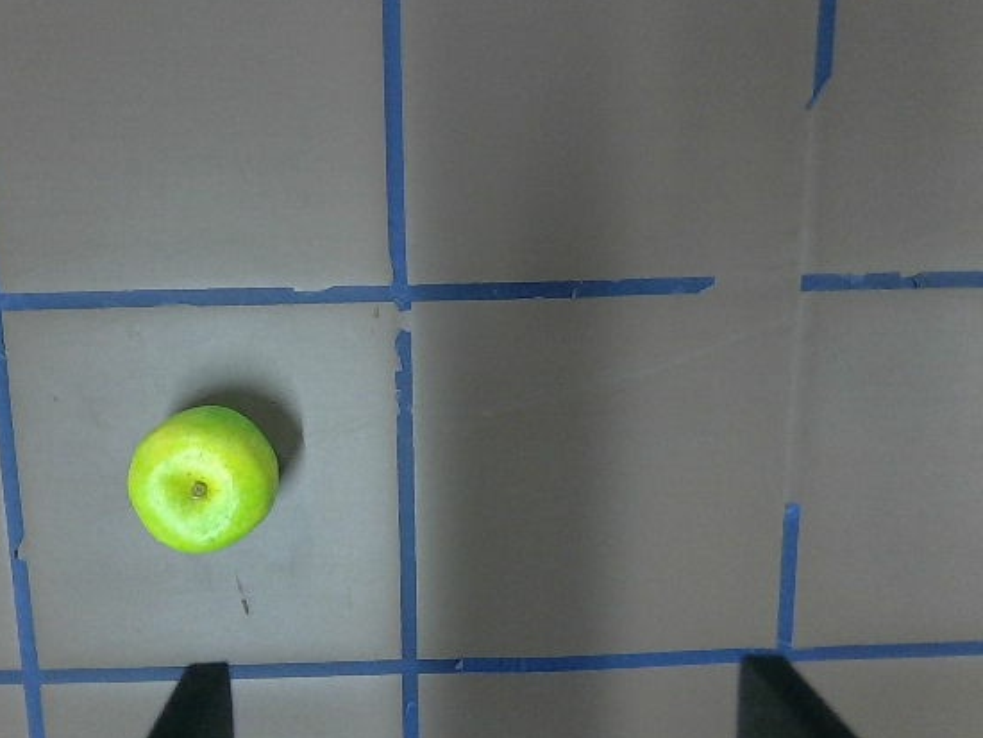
How far forward until the jaws are level with the green apple at (201,479)?
1: 0.286 m
2: 0.590 m
3: 1.214 m
1: 0.286 m
Relative to the gripper, how far over to the left or right is the green apple at (201,479)?
1: 0.129 m right
2: 0.129 m left
2: 0.129 m left
